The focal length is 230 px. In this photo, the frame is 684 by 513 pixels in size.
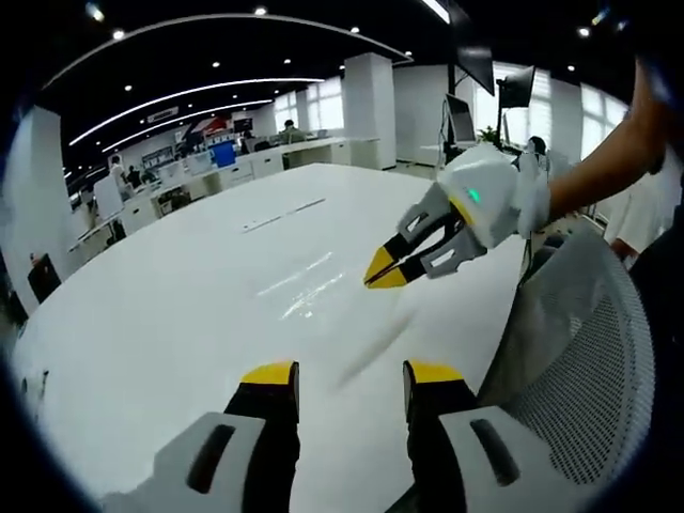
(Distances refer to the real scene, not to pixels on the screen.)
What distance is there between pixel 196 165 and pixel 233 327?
2.53 meters

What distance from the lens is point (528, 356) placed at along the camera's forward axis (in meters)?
0.18

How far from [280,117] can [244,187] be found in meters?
6.57

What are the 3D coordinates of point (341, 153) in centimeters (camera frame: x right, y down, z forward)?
(-9.5, -154.5, 311.0)

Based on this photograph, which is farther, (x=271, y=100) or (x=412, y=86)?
(x=271, y=100)

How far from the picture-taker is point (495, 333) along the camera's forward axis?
9.58 inches

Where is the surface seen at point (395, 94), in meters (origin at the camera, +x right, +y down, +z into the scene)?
(1.110, -3.769, 4.162)

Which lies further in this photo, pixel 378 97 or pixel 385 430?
pixel 378 97

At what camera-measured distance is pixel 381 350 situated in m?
0.25

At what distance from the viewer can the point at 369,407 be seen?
19.0 centimetres

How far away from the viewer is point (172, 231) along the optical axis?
62.7cm

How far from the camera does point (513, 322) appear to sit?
10.10 inches

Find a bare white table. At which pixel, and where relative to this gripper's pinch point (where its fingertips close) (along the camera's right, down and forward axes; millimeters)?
(214, 289), offset (-239, 6, 233)

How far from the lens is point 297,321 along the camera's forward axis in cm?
29.5

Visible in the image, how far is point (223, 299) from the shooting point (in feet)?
1.09

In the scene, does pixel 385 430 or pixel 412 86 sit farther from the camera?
pixel 412 86

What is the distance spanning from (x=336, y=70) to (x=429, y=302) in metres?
6.22

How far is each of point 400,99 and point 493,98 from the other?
213.4cm
